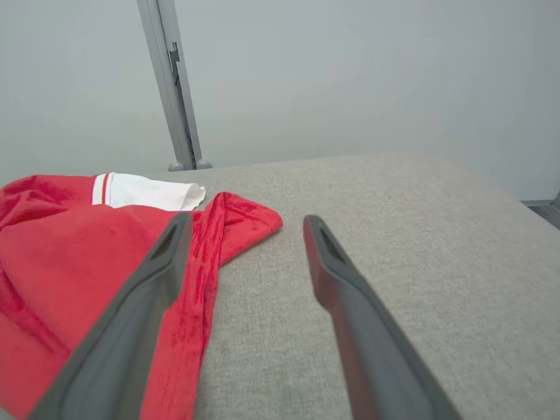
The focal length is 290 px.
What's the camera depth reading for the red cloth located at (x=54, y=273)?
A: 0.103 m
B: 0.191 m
B
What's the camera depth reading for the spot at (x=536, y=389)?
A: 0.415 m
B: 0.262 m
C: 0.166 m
C
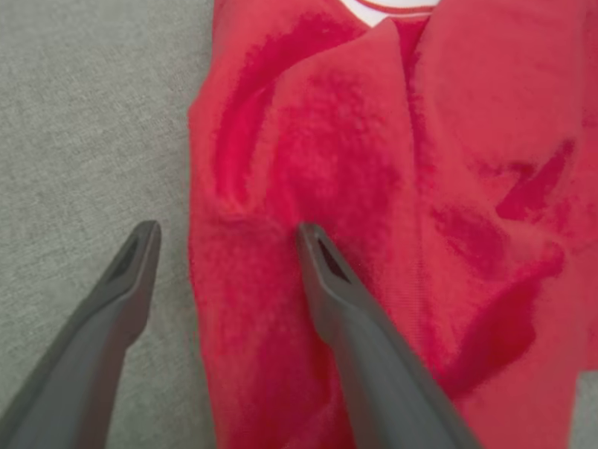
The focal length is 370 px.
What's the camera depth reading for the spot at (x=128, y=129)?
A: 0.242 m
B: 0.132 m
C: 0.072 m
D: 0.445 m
B
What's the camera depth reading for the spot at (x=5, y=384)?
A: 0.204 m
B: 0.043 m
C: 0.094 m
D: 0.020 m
C
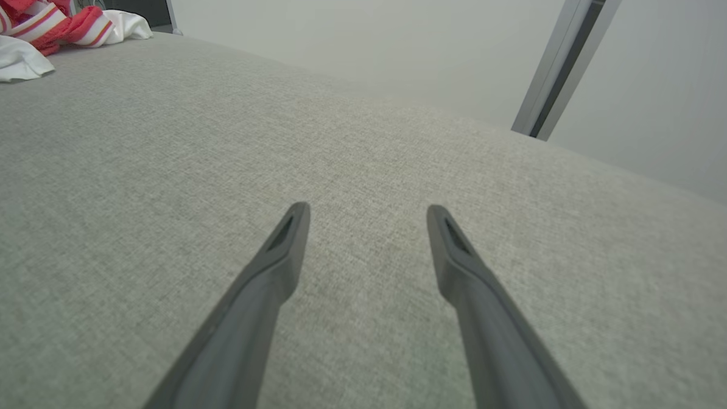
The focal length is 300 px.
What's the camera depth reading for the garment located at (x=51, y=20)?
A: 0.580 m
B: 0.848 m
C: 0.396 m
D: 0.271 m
D
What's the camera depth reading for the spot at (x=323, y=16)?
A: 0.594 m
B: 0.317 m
A
